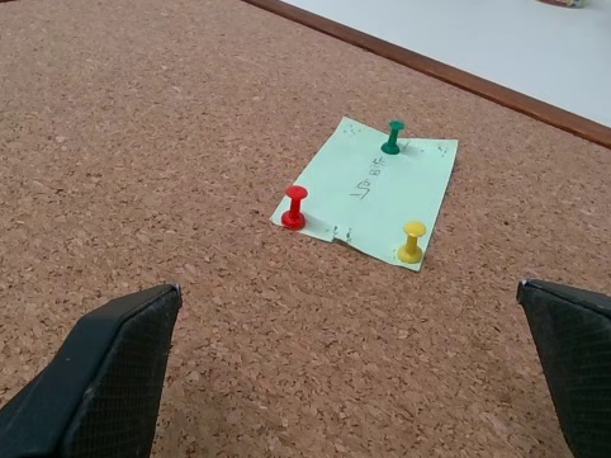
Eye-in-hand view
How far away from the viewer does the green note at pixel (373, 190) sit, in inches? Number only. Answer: 7.2
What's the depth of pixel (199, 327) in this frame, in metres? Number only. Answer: 0.127
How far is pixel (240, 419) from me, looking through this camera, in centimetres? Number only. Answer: 10.9
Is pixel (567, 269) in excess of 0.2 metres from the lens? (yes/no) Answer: no
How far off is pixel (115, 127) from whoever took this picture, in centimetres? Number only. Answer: 19.9
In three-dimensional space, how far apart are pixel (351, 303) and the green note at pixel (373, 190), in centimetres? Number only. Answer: 5.7
